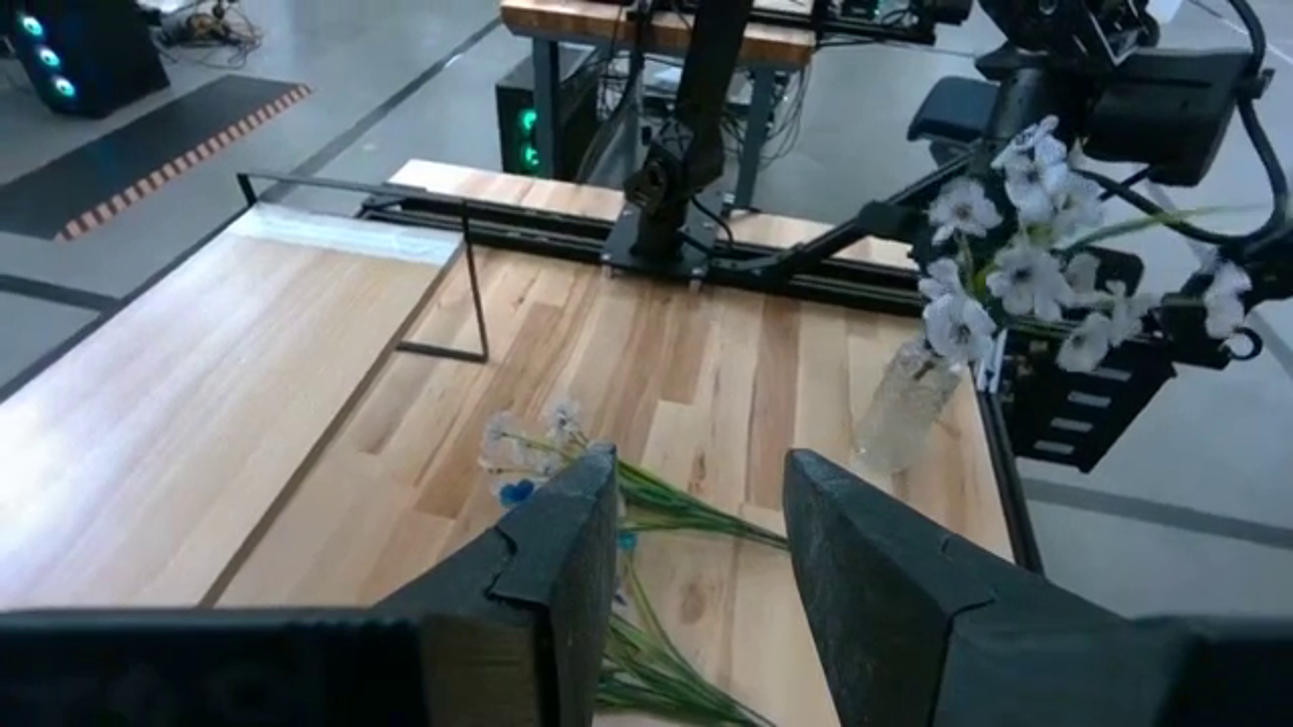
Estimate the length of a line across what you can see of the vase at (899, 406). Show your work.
Actual size ≈ 5.4 cm
Edges: (876, 394), (933, 425)
Size in pixels = √((933 - 876)² + (425 - 394)²) = 65 px
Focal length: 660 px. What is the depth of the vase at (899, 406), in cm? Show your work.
Distance from the camera = focal length × actual size / size in pixels = 660 × 5.4 / 65 = 54.8 cm
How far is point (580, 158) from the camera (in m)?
2.303
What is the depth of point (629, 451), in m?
0.584
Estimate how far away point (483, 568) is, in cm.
6.7
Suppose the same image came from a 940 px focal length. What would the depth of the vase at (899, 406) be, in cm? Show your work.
Distance from the camera = focal length × actual size / size in pixels = 940 × 5.4 / 65 = 78.1 cm
